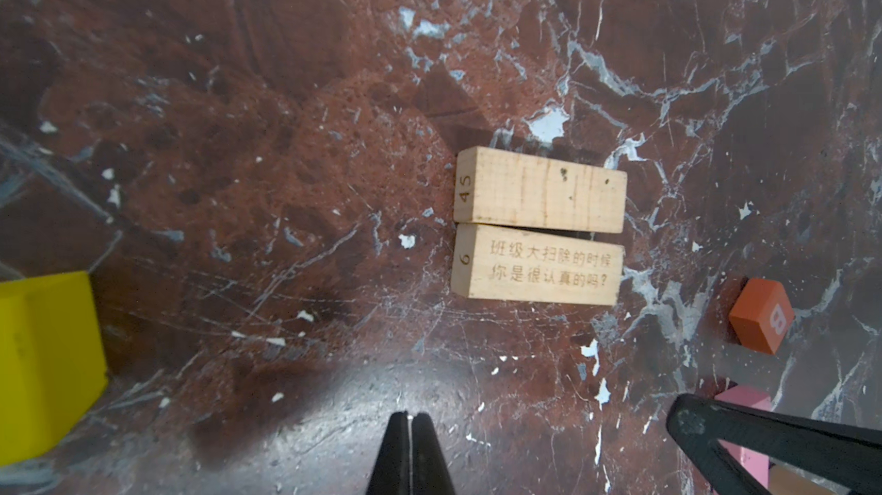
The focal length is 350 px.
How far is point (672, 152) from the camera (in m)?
0.181
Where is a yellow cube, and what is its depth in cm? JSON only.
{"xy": [12, 351], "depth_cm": 6.6}
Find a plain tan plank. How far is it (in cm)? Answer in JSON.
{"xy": [511, 188], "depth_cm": 12.6}
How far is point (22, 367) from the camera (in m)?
0.067
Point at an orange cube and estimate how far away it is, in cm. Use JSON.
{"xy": [762, 317], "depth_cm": 19.8}
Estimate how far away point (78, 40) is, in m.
0.089
